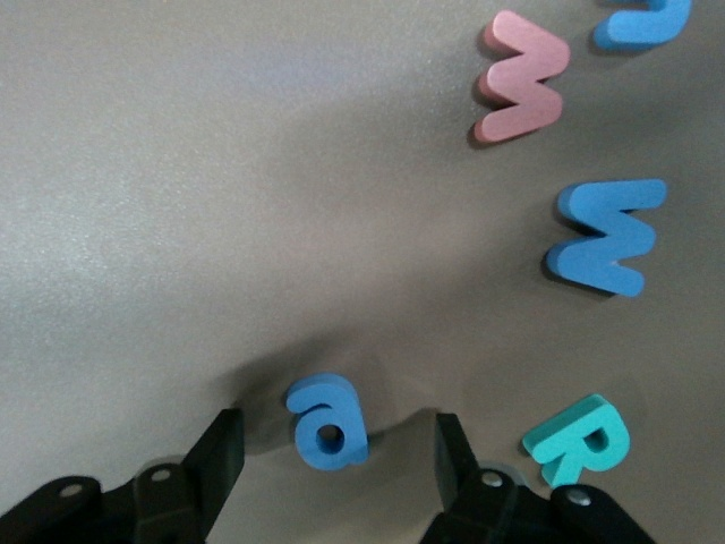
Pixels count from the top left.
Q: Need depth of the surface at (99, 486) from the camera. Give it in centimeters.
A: 10.5 cm
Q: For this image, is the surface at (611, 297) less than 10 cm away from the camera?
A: no
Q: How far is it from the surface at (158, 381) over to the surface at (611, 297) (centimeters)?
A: 15.9 cm
